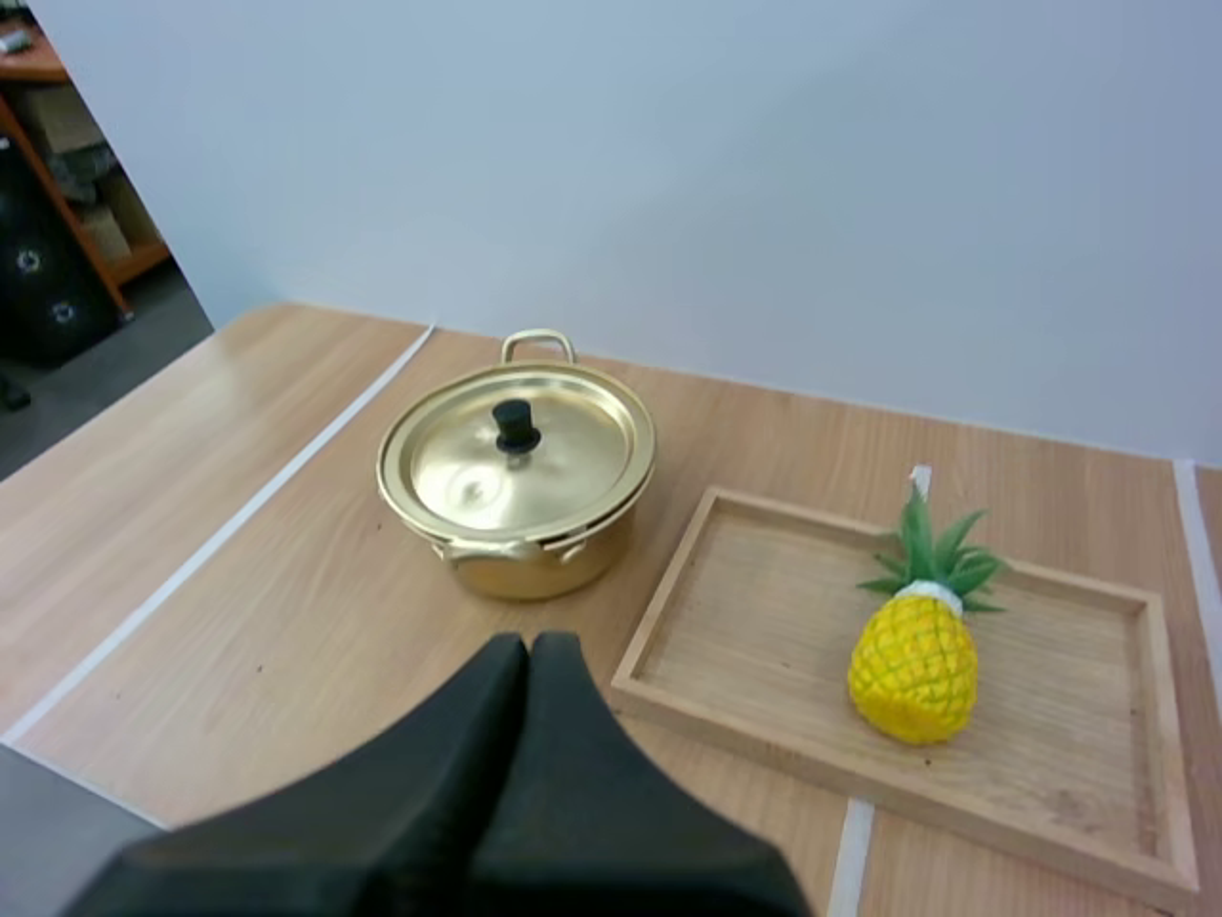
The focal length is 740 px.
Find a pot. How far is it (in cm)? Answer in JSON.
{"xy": [520, 467], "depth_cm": 43.7}
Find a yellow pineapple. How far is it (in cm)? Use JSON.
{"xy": [913, 654], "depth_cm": 33.7}
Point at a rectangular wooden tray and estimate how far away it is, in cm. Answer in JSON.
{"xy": [1062, 774], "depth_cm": 34.8}
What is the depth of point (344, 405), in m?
0.63
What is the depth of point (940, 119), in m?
0.43
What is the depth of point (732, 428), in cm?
56.7
